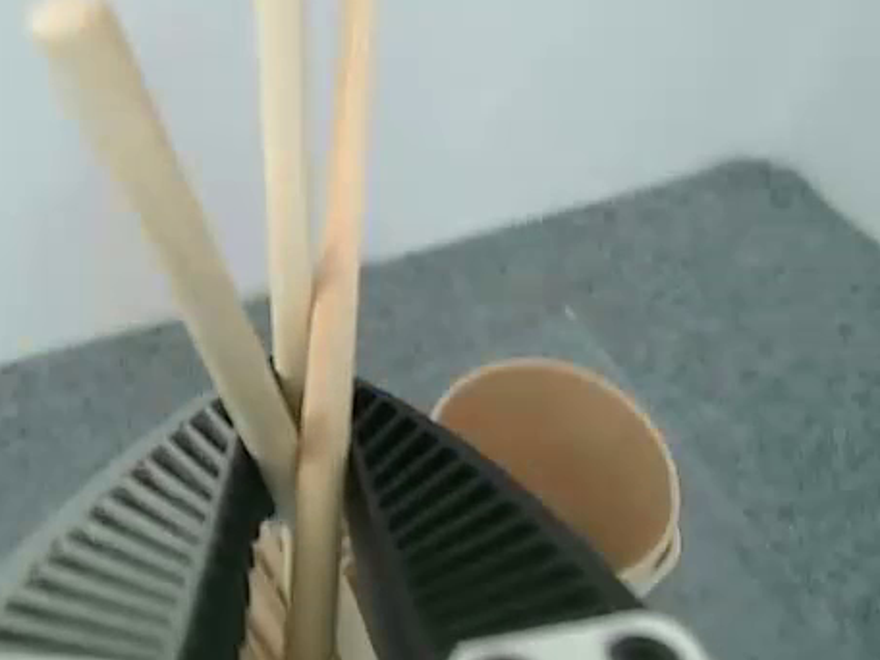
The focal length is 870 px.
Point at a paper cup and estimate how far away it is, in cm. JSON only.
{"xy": [568, 446], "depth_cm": 30.3}
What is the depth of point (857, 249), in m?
0.681
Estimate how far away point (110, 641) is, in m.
0.079
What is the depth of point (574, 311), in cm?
59.2
